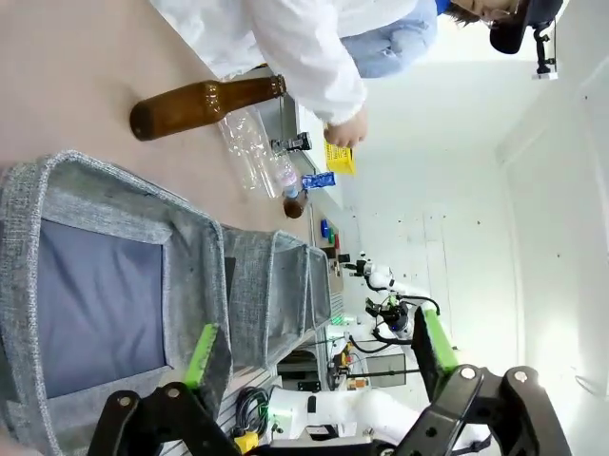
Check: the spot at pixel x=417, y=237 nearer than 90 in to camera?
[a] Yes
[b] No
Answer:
b
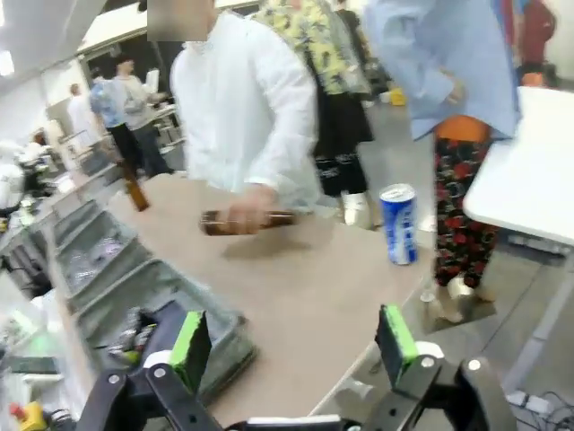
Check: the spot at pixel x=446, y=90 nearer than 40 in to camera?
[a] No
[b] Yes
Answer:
b
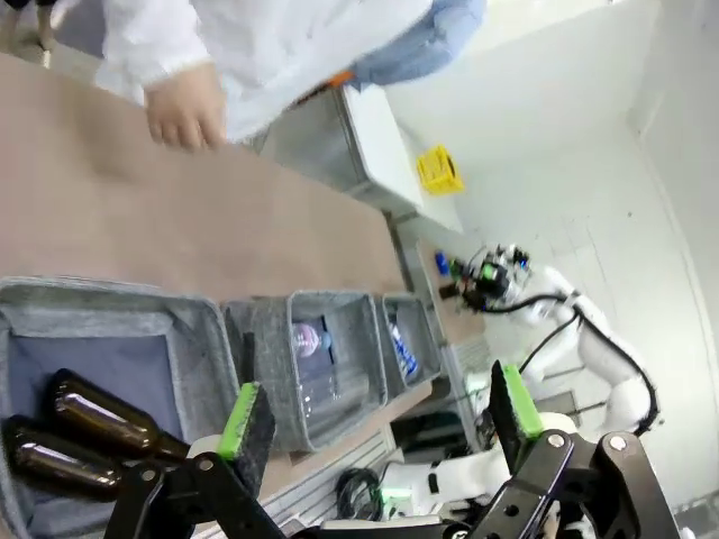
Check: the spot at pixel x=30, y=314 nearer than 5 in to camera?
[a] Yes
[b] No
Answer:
b
